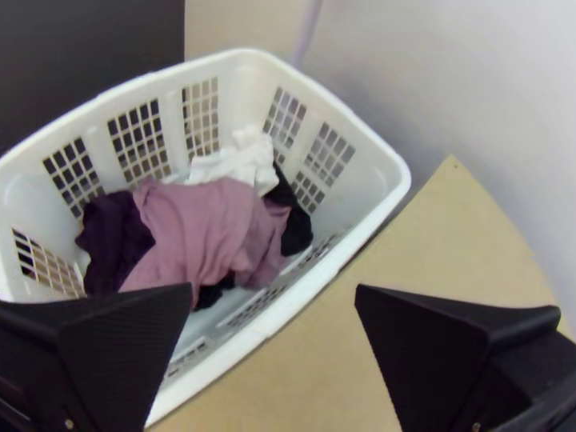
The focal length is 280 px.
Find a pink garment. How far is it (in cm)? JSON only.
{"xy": [216, 228], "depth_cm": 35.5}
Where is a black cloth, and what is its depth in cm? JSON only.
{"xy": [117, 240], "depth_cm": 37.6}
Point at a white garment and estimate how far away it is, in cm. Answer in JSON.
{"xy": [242, 159], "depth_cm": 51.7}
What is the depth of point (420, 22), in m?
0.362
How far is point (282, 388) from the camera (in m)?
0.213
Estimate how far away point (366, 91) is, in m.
0.558
